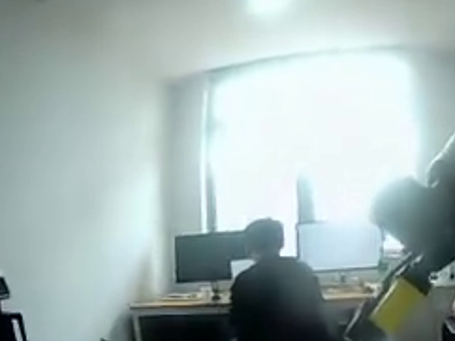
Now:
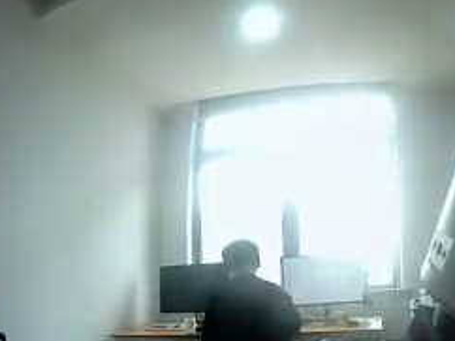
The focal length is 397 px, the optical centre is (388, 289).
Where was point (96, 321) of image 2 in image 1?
[113, 293]
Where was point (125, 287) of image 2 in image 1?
[140, 258]
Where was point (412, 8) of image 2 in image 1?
out of view
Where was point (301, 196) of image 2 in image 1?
[315, 162]
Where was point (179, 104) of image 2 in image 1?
[189, 74]
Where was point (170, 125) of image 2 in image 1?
[180, 94]
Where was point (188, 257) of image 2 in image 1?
[203, 225]
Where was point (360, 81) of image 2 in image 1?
[372, 46]
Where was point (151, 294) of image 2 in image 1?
[166, 264]
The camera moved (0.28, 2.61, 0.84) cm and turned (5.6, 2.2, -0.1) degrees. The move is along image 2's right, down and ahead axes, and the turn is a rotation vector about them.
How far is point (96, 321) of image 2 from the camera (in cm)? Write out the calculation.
Match in image 1: (113, 293)
Lens distortion: too large to triangulate
Estimated depth ≈ 196.9 cm
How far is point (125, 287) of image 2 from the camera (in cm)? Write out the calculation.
Match in image 1: (140, 258)
Lens distortion: too large to triangulate
Estimated depth ≈ 228.9 cm
